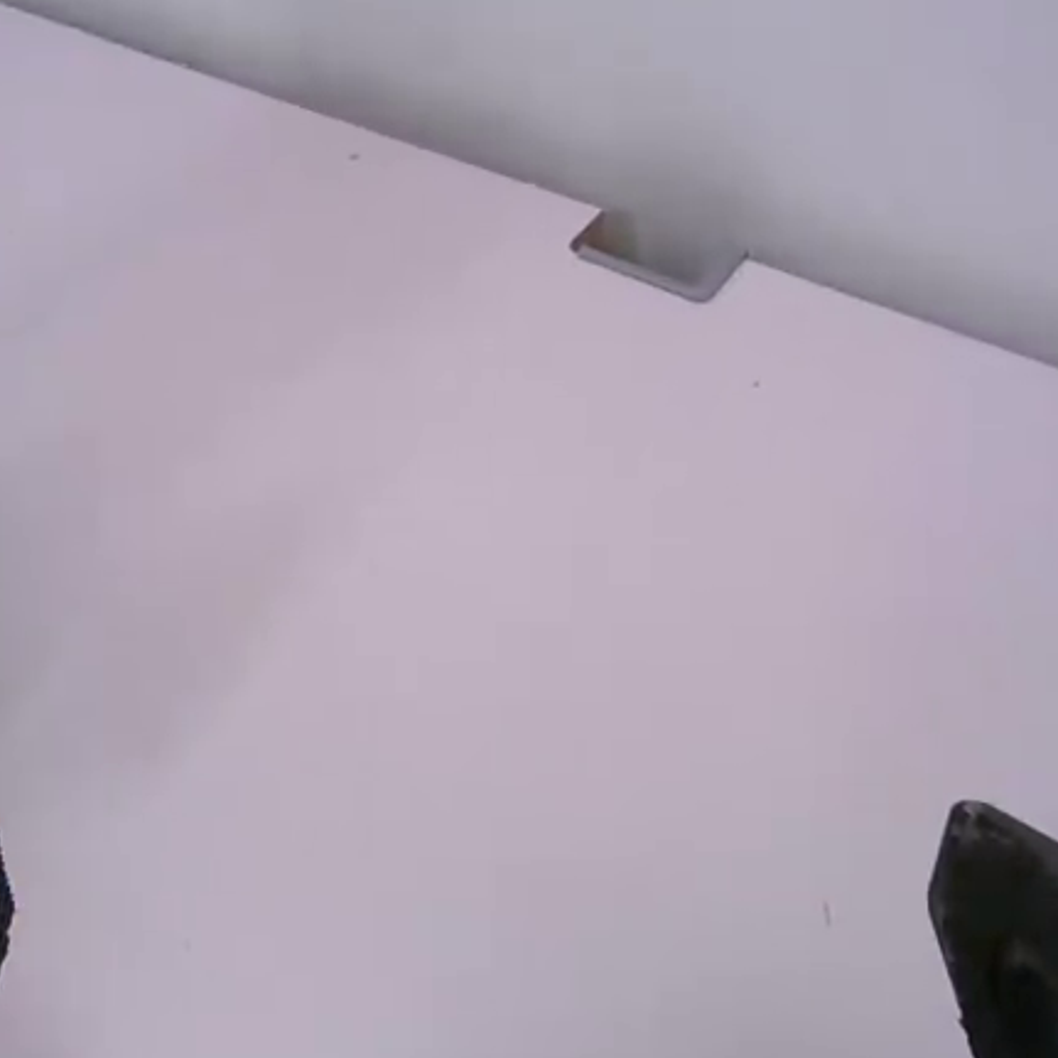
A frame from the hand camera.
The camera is 10.1 in above the table.
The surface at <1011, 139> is 2.4 in above the table.
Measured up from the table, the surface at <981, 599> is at 0.0 in.
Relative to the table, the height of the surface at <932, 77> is 2.9 in.
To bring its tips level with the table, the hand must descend 6.3 in.
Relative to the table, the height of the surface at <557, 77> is 1.4 in.
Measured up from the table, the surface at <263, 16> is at 1.0 in.
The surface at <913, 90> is 2.7 in above the table.
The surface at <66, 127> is 0.0 in above the table.
